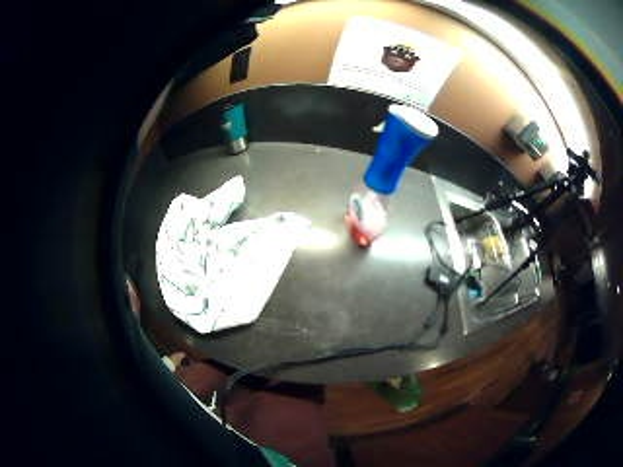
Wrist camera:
which of point x=322, y=331 and point x=454, y=164 does the camera see from farther away
point x=454, y=164

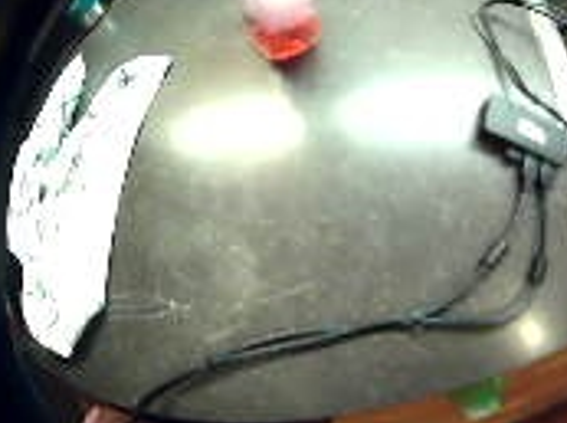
which of point x=247, y=70 and point x=303, y=303 does the camera see from farther away
point x=247, y=70

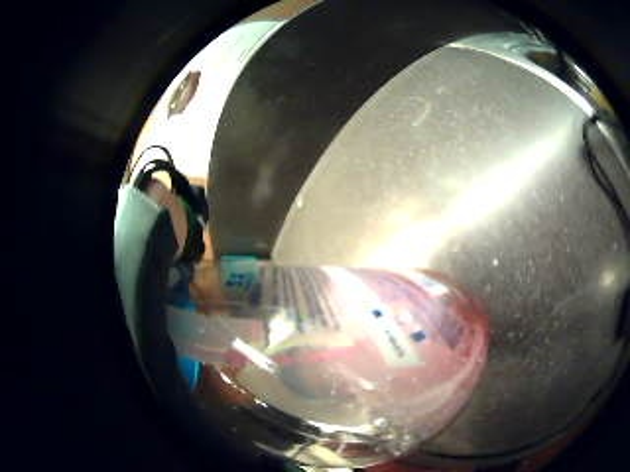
which of point x=501, y=290 and point x=445, y=109 does the camera see from farther away
point x=445, y=109

